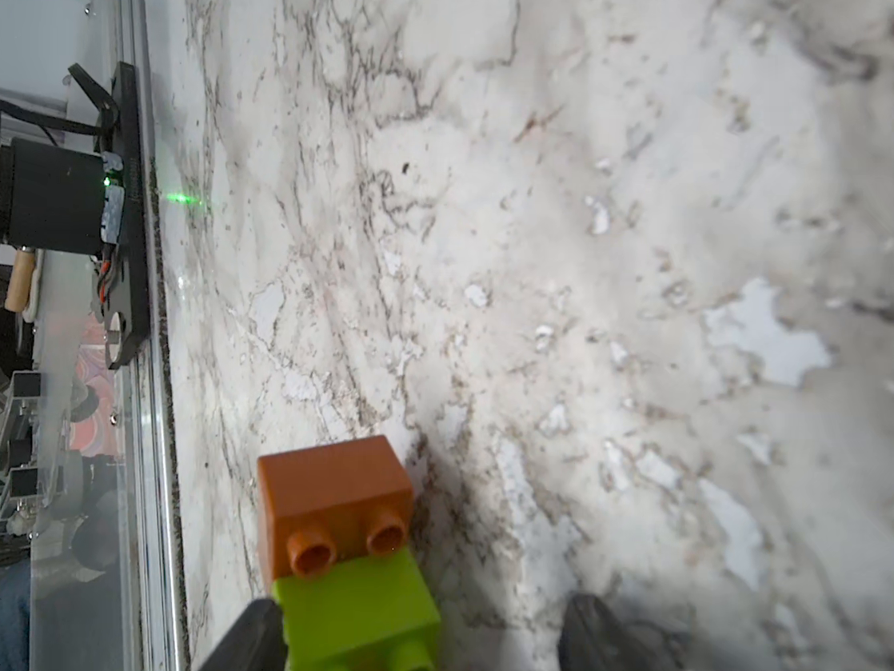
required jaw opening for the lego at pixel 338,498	3.2 centimeters
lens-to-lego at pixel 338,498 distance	11.3 centimeters
